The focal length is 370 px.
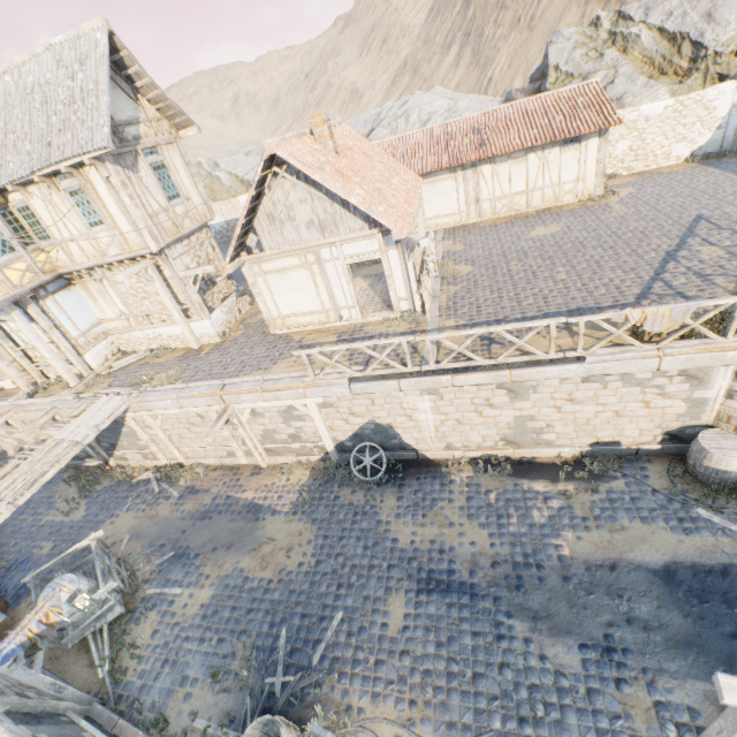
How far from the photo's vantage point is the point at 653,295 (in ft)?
33.7

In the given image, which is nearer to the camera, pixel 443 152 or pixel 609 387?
pixel 609 387

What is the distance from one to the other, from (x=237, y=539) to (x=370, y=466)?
4560 mm

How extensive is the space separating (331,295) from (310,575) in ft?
28.3

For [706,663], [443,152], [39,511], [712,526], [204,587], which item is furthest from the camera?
[443,152]

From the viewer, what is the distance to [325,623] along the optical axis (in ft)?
28.5

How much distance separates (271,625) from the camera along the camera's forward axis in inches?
352

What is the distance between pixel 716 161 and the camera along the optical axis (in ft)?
57.8

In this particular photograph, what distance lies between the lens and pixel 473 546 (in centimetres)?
925

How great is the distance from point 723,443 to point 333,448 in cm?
1018

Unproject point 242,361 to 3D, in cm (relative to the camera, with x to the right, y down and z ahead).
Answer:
(-454, -27, 1326)

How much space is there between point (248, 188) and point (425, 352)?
30974 millimetres

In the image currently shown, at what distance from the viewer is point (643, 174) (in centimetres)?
1880

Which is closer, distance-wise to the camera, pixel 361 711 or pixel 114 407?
pixel 361 711

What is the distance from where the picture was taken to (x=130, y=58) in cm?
1162

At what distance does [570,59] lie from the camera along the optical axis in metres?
23.0

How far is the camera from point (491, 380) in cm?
948

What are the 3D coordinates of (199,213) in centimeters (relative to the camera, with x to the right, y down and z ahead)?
(-680, -624, 1484)

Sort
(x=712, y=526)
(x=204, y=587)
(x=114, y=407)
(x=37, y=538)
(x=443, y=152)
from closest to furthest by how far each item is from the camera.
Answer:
(x=712, y=526) < (x=204, y=587) < (x=114, y=407) < (x=37, y=538) < (x=443, y=152)

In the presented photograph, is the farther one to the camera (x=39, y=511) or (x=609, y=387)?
(x=39, y=511)

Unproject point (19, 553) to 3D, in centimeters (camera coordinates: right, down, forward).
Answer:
(-1227, 649, 1294)

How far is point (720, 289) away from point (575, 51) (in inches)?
884

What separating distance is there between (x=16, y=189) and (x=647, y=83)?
28.3 metres
